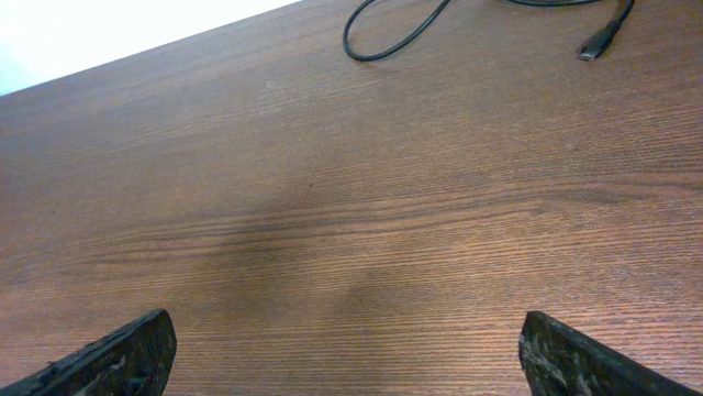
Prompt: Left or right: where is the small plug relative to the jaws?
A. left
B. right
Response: B

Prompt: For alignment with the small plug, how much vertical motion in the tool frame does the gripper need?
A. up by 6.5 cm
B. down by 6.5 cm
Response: A

